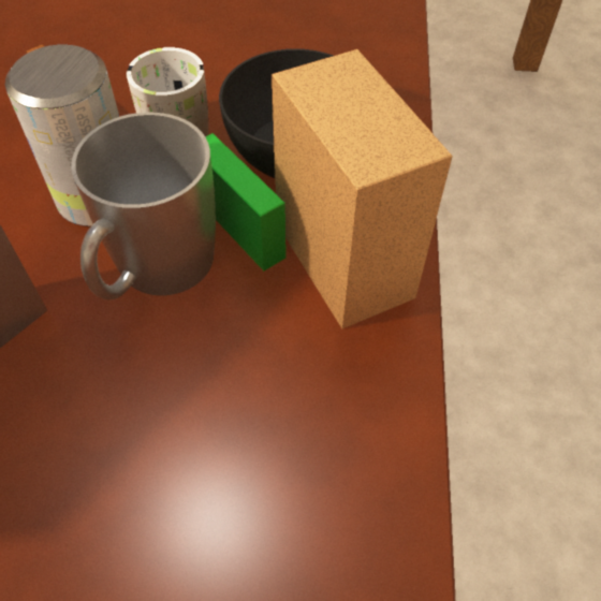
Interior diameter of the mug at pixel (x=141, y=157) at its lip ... 3.2 inches
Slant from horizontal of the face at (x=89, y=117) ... 90 degrees
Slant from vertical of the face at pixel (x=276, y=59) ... 3 degrees
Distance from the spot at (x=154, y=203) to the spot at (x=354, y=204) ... 4.8 inches
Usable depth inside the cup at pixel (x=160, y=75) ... 2.4 inches
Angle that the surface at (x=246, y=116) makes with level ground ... 61 degrees
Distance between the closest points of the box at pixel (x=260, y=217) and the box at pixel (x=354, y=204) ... 0.3 inches
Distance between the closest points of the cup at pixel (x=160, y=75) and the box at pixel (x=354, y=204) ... 4.2 inches
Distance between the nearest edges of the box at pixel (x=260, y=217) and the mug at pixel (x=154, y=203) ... 0.3 inches
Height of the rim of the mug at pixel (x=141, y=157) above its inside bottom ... 3.9 inches
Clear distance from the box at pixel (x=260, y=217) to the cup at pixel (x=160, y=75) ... 2.0 inches
